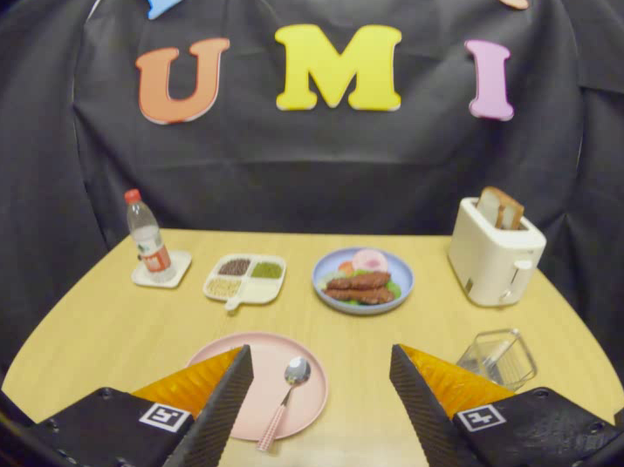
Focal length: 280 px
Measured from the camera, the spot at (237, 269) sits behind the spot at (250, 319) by 12 cm.
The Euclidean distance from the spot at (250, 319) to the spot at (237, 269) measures 15 cm.
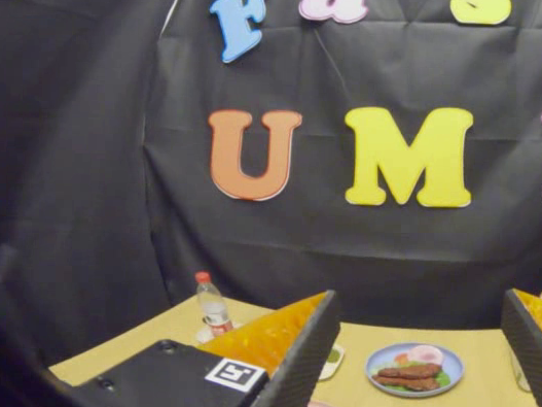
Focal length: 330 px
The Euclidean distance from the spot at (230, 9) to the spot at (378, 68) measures 65 cm.
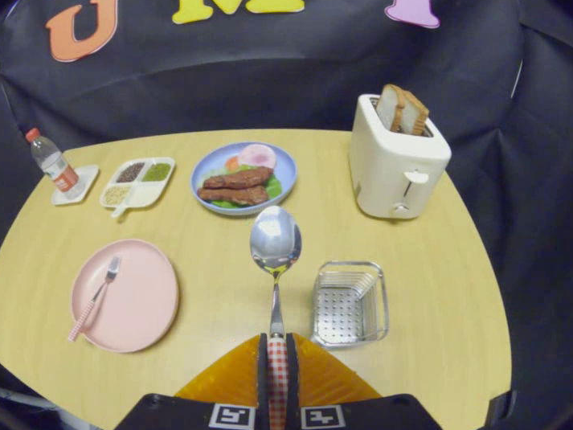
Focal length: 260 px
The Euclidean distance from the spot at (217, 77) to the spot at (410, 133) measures 51 cm.
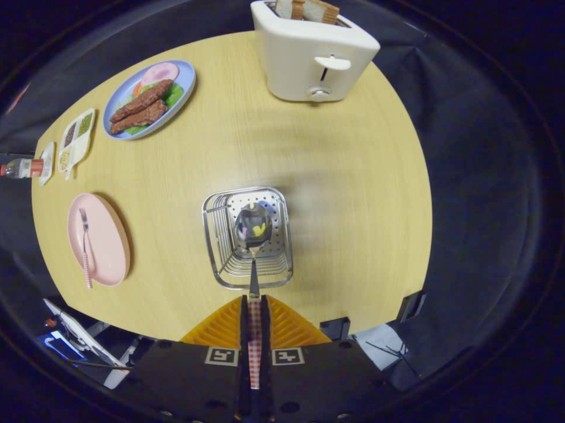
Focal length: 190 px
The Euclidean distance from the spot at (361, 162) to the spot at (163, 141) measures 31 cm.
